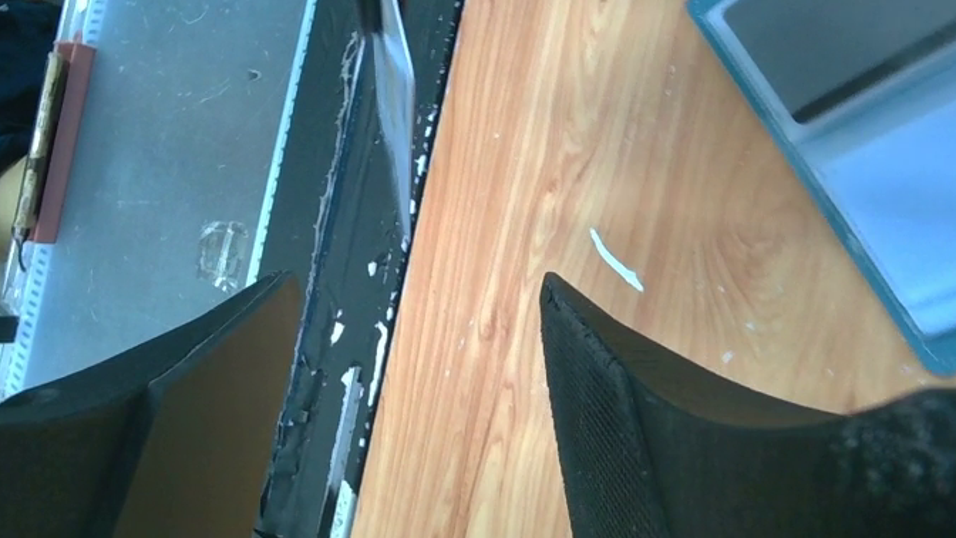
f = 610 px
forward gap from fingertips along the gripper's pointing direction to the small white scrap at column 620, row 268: 6.4 centimeters
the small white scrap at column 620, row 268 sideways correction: right: 8.2 centimeters
